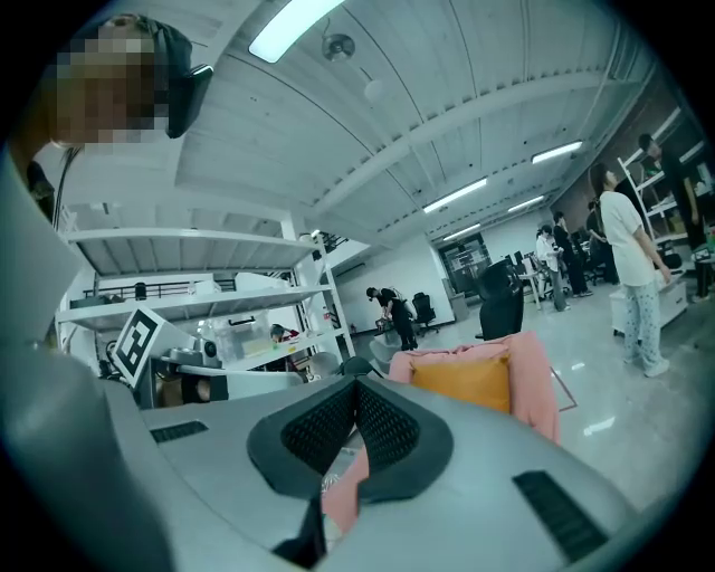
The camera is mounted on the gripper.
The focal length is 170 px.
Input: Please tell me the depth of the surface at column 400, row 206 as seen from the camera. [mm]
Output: Around 3203 millimetres
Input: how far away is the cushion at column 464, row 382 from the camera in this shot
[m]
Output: Around 0.468 metres
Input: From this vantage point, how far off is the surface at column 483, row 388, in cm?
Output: Around 41.8 centimetres
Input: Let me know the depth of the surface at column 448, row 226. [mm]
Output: Around 4644 millimetres
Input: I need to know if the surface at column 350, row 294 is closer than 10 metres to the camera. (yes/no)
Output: Yes
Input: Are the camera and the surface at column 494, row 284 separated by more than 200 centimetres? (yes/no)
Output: No
